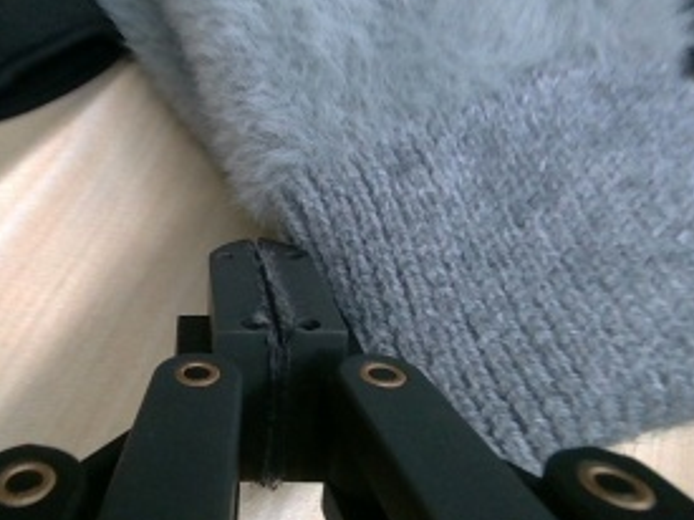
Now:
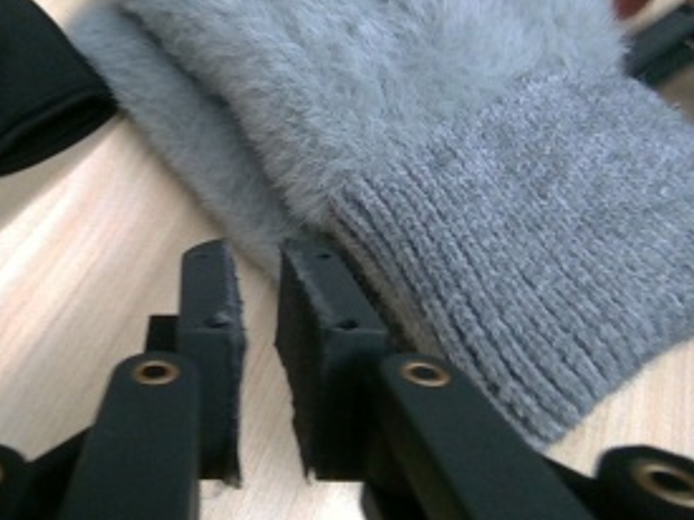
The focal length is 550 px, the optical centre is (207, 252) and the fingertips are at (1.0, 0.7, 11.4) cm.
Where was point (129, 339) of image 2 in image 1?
[142, 308]
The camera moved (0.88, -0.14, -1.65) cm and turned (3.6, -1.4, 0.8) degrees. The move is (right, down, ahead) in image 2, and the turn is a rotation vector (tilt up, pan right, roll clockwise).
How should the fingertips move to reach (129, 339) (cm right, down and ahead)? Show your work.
Same point in image 1: (142, 308)
Lens distortion: small
Corrected for the turn = (142, 308) rotated by (-3.6, 1.4, -0.8) degrees = (156, 344)
Parallax in x = 156 - 129 = 27 px
Pixels from centre = 156 - 207 = -51 px
Depth = (focal length × move right - pixels from centre × move ahead) / parallax = (550 × 0.88 - (-51) × (-1.65)) / 27 = (484 - 84.15) / 27 = 399.85 / 27 = 14.8 cm
Right of the camera = (x - centre x) × depth / focal length = (129 - 207) × 14.8 / 550 = -2.1 cm
Down from the camera = (y - centre y) × depth / focal length = (339 - 252) × 14.8 / 550 = 2.3 cm
From the fingertips = (right, down, depth) - fingertips = (-2.1, 2.3, 14.8) - (1.0, 0.7, 11.4) = (-3.1, 1.6, 3.4) cm
Between the fingers? no
